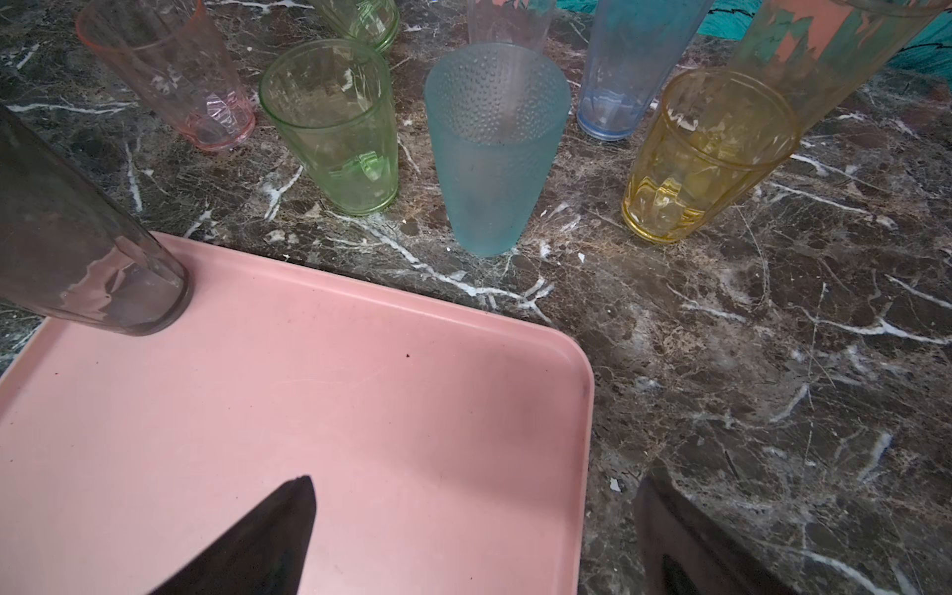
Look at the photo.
In the left-right direction, how far is the tray at (424, 401) from the fingers?
30 mm to the left
how much do we translate the arm in the plane perpendicular to the gripper's axis to target the frosted teal tumbler at (494, 79)
17 mm to the right / 112 mm up
What distance along the pointing axis separates the jaws from the frosted teal tumbler at (494, 79)?
177 mm
How much farther forward along the approach axis is the tray at (424, 401) than the fingertips?
115 mm
